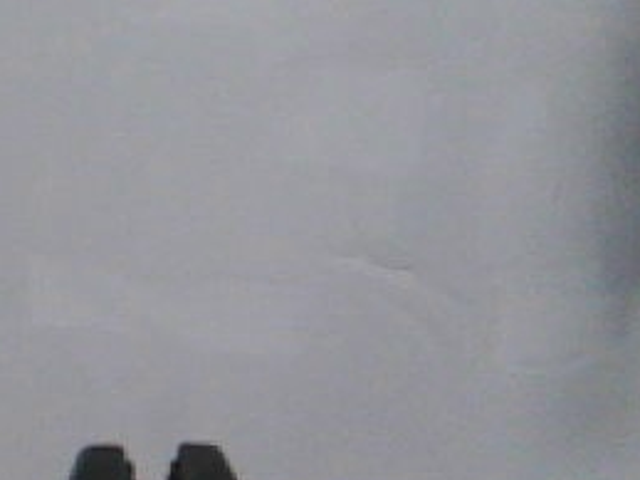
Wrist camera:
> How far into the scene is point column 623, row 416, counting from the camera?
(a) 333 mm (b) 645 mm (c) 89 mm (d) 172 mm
a
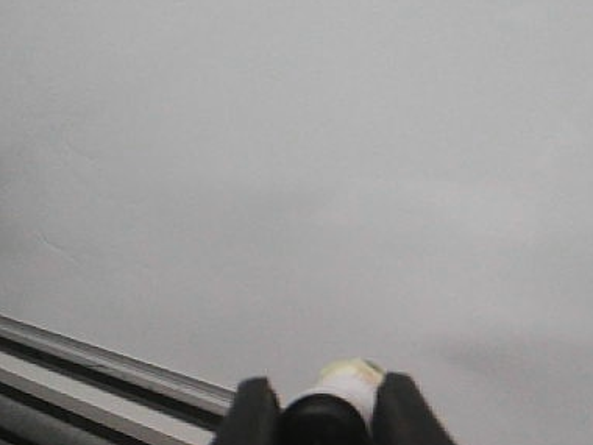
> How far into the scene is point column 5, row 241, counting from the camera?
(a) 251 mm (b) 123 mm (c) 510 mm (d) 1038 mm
c
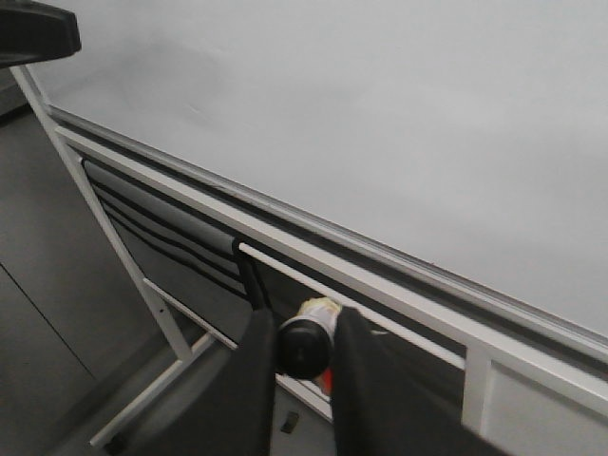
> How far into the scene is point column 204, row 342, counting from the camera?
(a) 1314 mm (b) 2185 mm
a
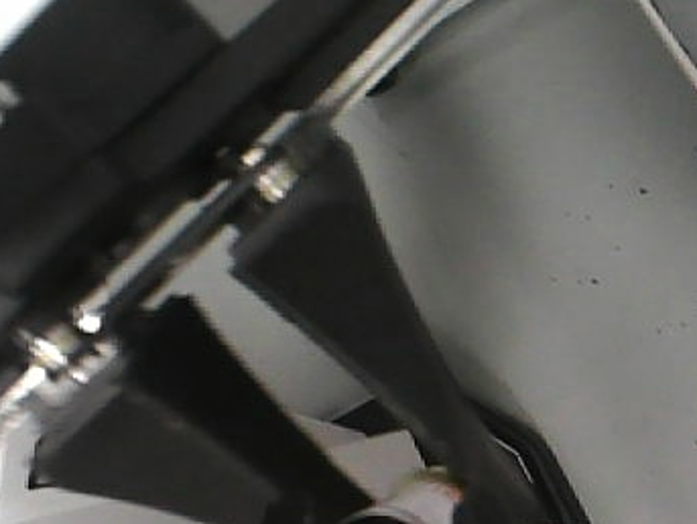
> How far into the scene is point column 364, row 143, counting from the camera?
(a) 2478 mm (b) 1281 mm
b
